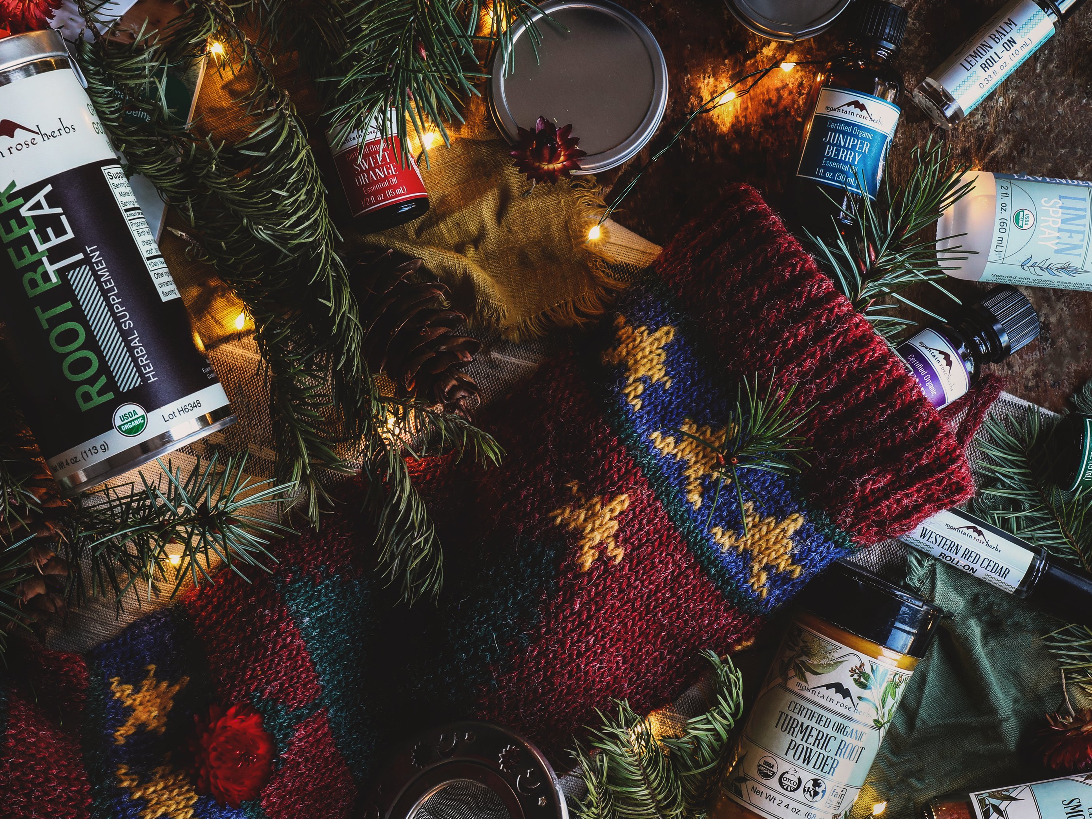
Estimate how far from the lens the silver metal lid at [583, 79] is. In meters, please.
0.344 meters

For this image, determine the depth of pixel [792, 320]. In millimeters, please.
304 millimeters

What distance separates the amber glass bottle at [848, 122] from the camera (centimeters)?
32.5 centimeters

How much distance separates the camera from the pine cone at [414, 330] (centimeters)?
30.6 centimeters

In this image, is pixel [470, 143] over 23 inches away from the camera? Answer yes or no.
No

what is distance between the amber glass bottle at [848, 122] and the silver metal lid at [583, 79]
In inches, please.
3.6 inches

